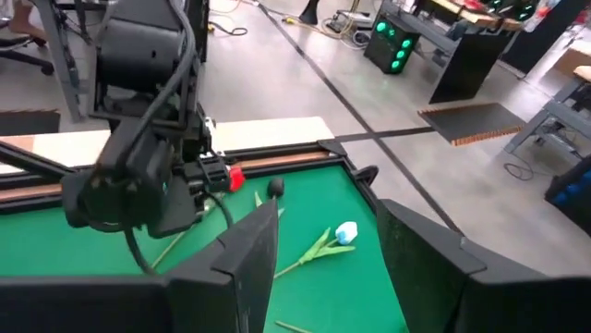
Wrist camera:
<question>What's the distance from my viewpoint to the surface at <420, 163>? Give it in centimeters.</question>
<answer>228.4</answer>
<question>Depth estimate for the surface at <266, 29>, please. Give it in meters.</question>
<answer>3.382</answer>
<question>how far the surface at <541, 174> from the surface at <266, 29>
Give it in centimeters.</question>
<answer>307.0</answer>
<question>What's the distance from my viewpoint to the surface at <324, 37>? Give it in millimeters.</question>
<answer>3614</answer>
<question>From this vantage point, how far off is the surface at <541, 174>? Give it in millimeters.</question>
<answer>2608</answer>
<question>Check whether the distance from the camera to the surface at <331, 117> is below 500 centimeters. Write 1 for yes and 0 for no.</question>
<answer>1</answer>
